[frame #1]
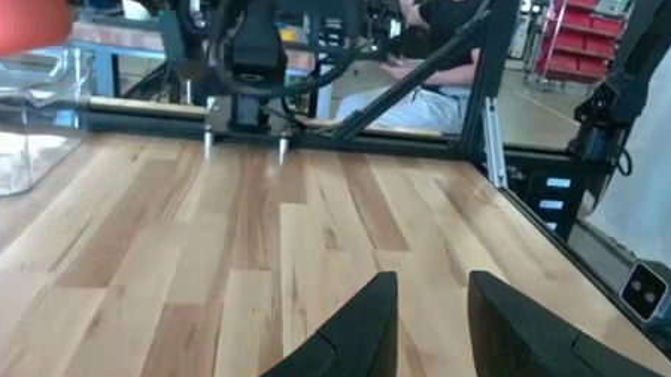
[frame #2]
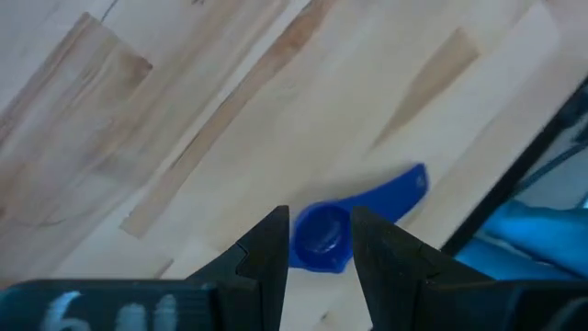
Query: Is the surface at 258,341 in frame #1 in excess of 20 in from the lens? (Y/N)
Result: N
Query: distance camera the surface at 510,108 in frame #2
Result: About 10.2 in.
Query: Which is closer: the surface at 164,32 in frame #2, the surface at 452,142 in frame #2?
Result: That's the surface at 164,32 in frame #2.
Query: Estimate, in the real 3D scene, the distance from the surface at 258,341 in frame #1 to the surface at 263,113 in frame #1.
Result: About 18.8 in.
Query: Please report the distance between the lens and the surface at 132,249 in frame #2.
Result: 8.1 in.
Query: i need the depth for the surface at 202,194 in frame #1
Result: Roughly 22.5 in.
